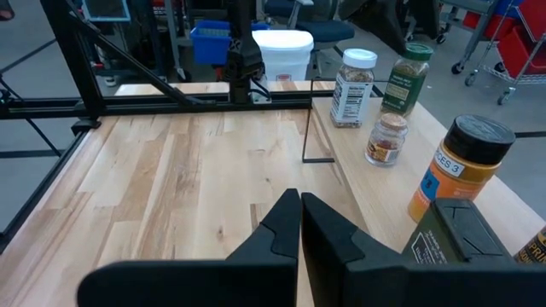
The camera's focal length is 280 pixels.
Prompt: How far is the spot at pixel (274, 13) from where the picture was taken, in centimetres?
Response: 301.5 cm

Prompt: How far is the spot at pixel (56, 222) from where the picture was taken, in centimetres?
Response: 44.5 cm

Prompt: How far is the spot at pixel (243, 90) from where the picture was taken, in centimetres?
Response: 71.9 cm

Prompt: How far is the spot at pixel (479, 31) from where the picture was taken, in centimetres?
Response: 284.9 cm

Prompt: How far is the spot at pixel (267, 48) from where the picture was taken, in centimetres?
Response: 164.6 cm

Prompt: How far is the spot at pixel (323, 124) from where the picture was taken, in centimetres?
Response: 43.3 cm

